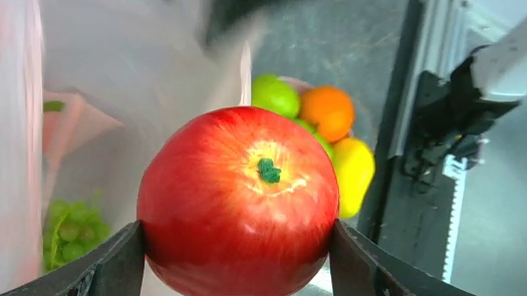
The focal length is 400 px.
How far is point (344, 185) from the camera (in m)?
0.470
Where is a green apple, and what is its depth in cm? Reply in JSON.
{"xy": [273, 95], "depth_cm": 47.6}
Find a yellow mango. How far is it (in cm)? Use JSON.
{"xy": [353, 161], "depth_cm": 48.3}
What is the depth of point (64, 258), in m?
0.390
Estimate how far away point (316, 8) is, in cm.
63.3
